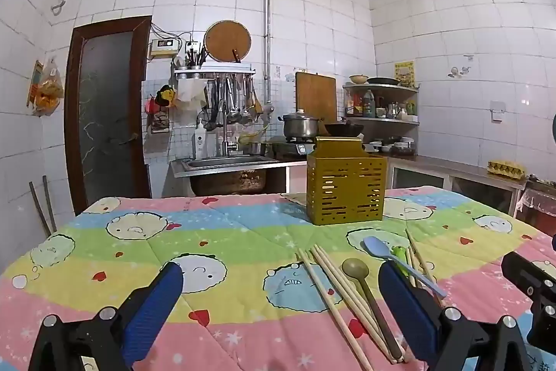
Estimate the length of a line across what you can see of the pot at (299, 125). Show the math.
True span ≈ 22.9 cm
Edges: (284, 124), (318, 123)
Span in the image = sqrt((318 - 284)^2 + (124 - 123)^2) = 34 px
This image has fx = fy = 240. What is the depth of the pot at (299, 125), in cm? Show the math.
Distance = focal length * true span / span in the image = 240 * 22.9 / 34 = 161.6 cm
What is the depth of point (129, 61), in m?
1.220
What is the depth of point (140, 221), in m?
0.435
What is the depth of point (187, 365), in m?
0.150
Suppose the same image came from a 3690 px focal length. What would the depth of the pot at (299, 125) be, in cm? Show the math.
Distance = focal length * true span / span in the image = 3690 * 22.9 / 34 = 2485.3 cm
